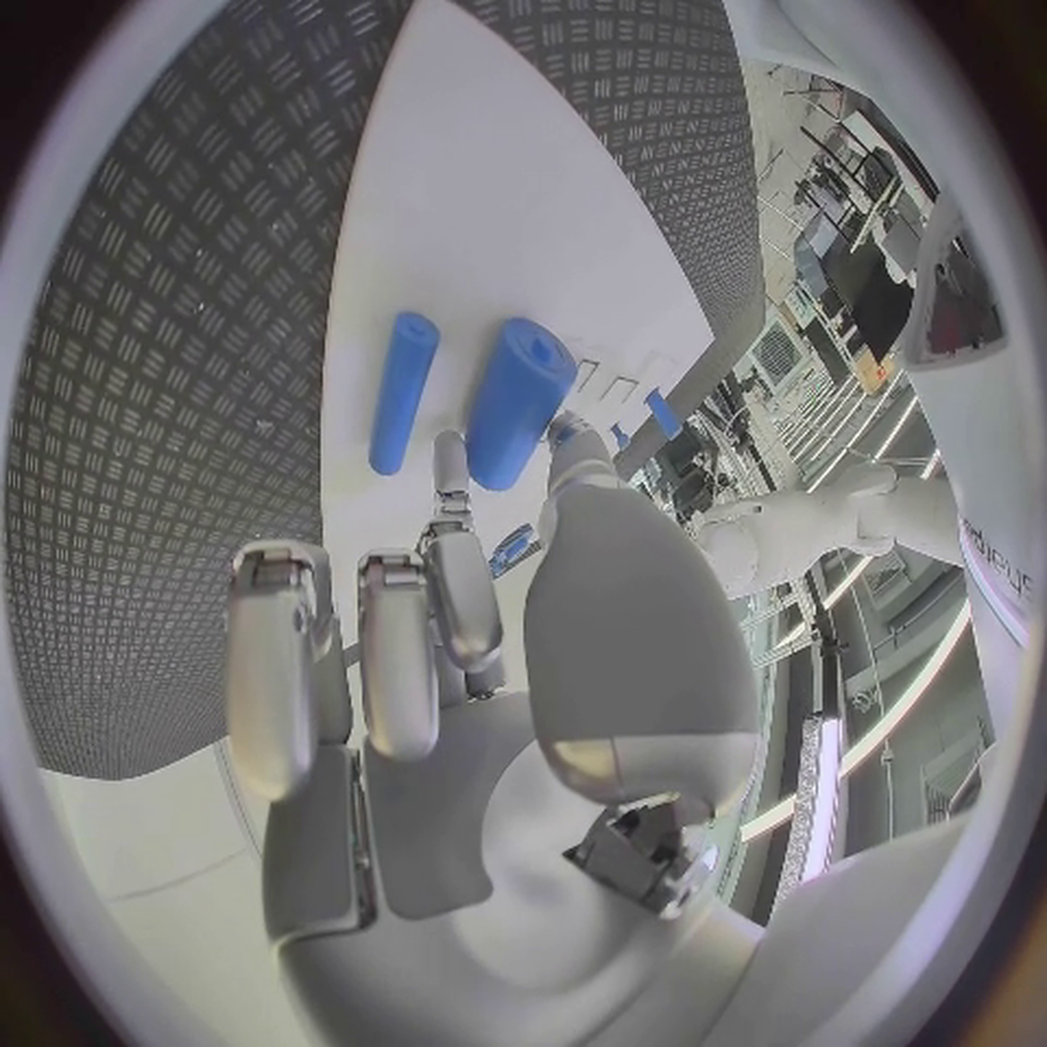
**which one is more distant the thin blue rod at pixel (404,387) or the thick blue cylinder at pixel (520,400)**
The thick blue cylinder

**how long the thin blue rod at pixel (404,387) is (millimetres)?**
50 millimetres

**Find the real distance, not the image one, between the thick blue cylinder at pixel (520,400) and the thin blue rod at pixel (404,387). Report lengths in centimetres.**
4 centimetres

